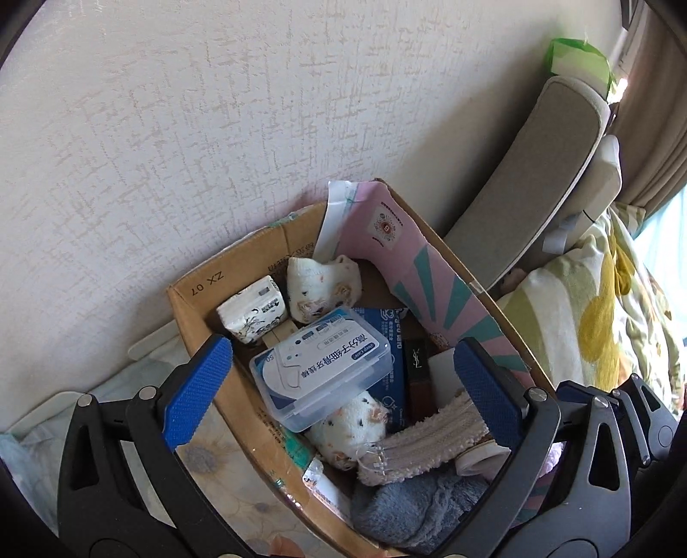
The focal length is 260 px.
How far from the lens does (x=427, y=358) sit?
222 mm

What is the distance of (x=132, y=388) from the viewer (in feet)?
0.538

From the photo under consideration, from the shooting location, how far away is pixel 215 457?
0.155 meters

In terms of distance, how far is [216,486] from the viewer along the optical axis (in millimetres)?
142

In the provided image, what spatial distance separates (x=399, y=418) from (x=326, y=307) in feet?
0.384

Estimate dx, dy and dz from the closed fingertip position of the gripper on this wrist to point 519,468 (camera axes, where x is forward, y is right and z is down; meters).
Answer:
(-0.093, 0.042, 0.010)

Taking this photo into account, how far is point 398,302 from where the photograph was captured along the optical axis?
25.9cm

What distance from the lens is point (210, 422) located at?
169mm

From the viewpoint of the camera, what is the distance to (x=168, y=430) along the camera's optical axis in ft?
0.182

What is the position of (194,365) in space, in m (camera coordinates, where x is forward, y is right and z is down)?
(0.081, -0.053, 0.032)

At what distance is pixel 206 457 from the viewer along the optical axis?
0.502 ft

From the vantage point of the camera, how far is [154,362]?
0.181 meters

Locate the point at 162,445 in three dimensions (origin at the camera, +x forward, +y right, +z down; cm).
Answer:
(4.6, -4.7, 4.4)

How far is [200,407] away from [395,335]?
18.1 centimetres

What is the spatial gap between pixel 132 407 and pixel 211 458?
0.147m

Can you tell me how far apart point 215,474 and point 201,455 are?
0.76 inches

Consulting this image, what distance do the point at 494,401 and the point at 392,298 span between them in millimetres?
195

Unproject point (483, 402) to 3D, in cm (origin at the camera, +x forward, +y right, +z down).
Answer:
(7.3, 4.9, 4.3)

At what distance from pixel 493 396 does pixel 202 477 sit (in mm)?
215
